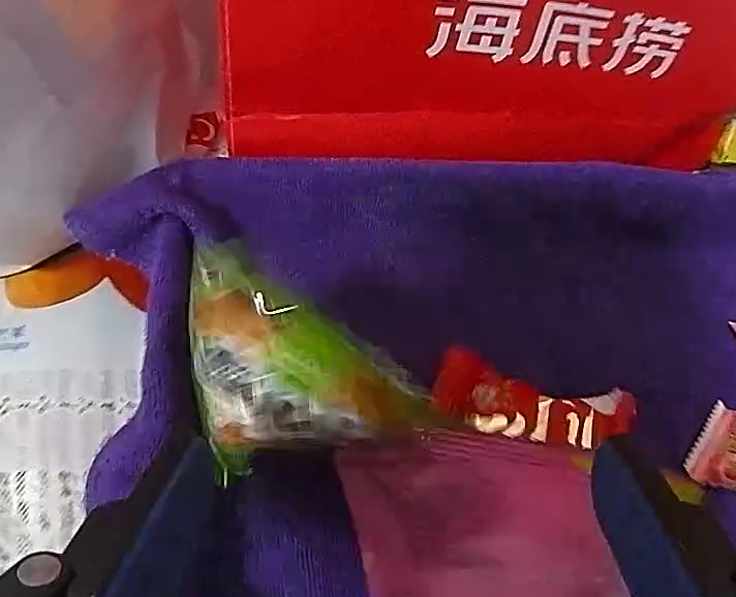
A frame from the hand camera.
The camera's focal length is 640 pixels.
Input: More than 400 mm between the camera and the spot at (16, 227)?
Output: nope
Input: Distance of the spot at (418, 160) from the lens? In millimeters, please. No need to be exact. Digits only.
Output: 227
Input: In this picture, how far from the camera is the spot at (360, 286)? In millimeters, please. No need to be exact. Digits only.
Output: 232
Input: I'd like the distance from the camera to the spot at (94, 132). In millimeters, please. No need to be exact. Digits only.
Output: 191
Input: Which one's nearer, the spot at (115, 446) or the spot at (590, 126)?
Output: spot at (115, 446)
